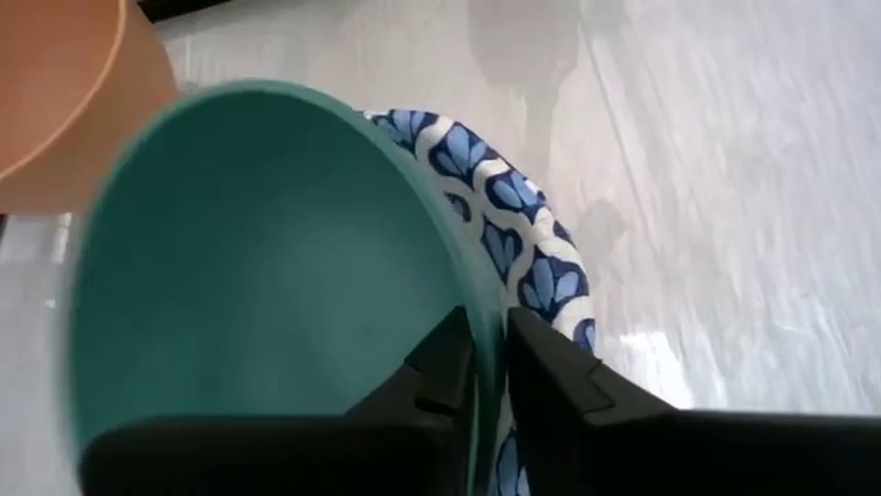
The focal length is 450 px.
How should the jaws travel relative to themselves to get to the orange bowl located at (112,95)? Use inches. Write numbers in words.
Seven inches to the left, two inches up, five inches forward
